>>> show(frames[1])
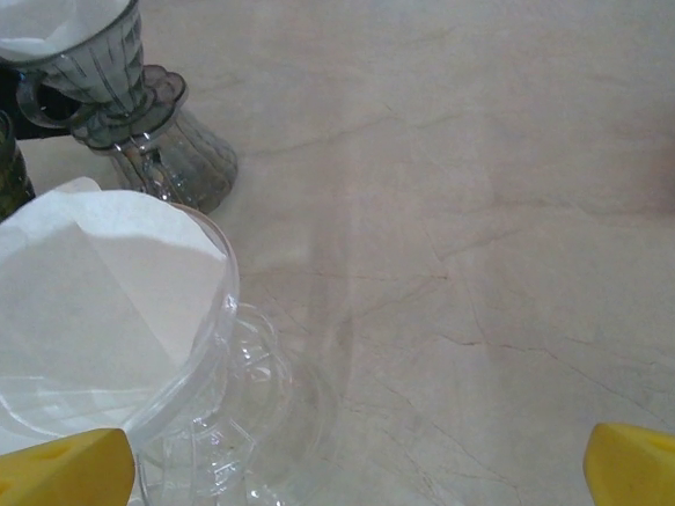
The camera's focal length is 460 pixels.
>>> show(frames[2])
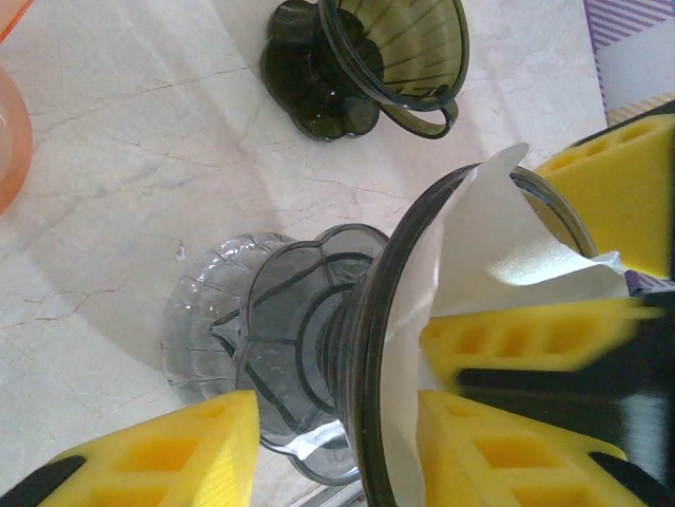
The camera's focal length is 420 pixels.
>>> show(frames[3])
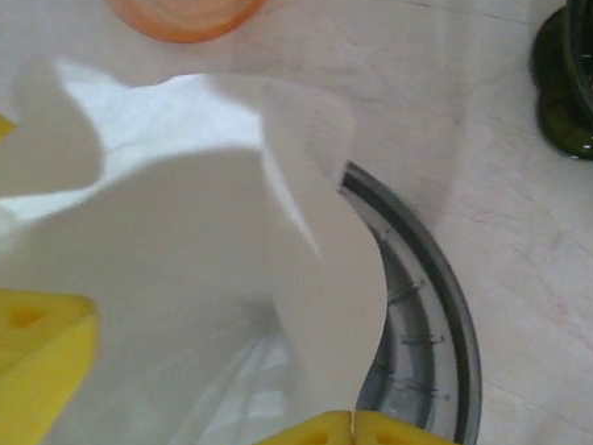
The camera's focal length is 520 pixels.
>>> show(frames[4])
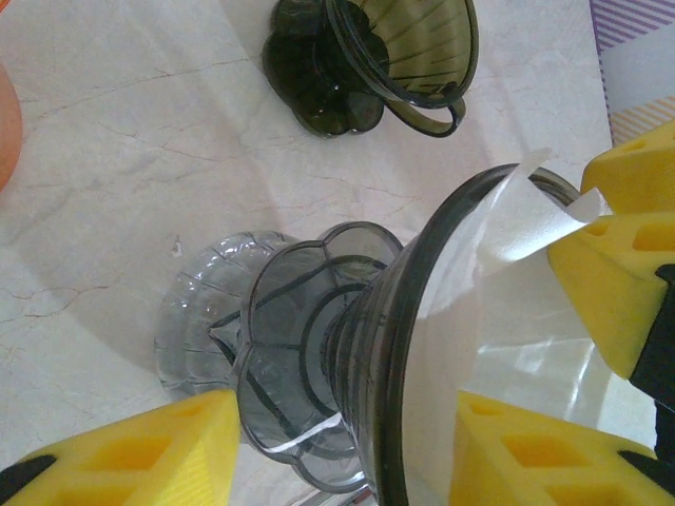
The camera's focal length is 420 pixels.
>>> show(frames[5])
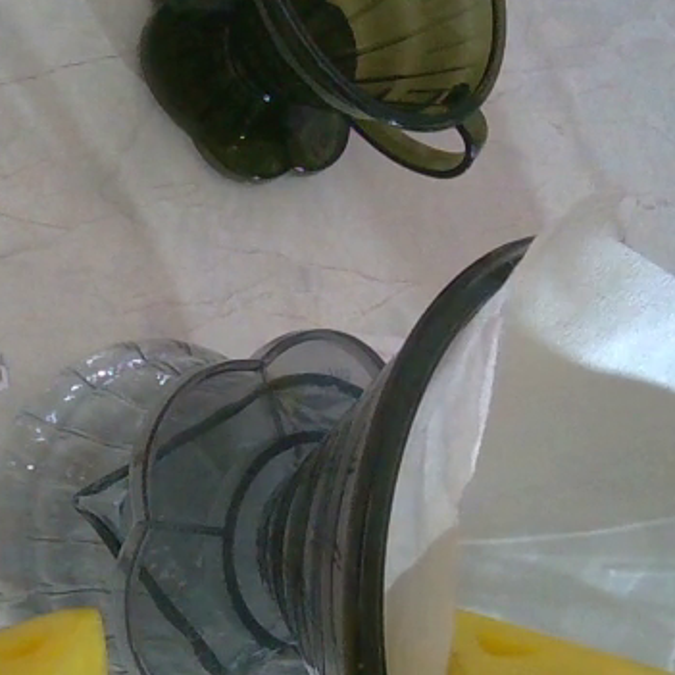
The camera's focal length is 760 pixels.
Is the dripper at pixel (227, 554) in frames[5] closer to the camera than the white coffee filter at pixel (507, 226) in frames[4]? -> No
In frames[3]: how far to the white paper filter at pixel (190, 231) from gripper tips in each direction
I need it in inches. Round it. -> 2 to the left, 0 up, 3 forward
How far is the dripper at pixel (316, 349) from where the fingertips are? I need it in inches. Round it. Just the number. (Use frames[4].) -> 2
